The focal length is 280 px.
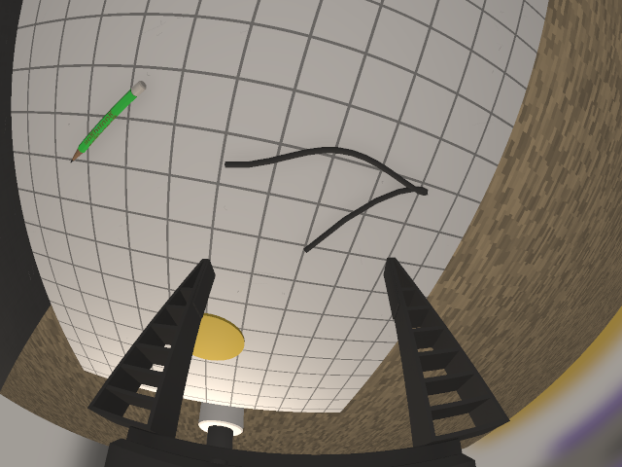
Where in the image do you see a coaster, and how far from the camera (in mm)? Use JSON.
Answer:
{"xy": [218, 339], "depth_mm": 315}

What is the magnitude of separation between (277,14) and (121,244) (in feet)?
0.82

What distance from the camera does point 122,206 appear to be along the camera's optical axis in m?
0.22

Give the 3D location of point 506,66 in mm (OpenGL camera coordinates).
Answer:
(179, 152, -183)

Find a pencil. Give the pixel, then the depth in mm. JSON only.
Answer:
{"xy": [110, 117], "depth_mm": 172}

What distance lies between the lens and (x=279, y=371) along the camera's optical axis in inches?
14.46

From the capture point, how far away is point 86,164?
0.640 feet

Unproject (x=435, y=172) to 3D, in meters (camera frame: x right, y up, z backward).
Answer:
(0.113, 0.055, -0.234)

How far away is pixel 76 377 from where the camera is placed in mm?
1463

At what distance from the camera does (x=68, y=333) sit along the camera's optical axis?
1.007ft

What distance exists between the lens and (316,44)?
173 mm

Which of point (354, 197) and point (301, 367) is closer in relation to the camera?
point (354, 197)

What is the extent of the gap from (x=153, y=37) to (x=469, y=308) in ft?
5.31

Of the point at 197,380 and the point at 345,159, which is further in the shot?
the point at 197,380

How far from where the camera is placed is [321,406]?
1.454 feet

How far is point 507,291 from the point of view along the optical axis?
1302 mm

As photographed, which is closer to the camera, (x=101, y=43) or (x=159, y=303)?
(x=101, y=43)

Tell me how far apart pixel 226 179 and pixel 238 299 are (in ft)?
0.43

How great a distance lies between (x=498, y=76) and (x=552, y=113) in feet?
3.58
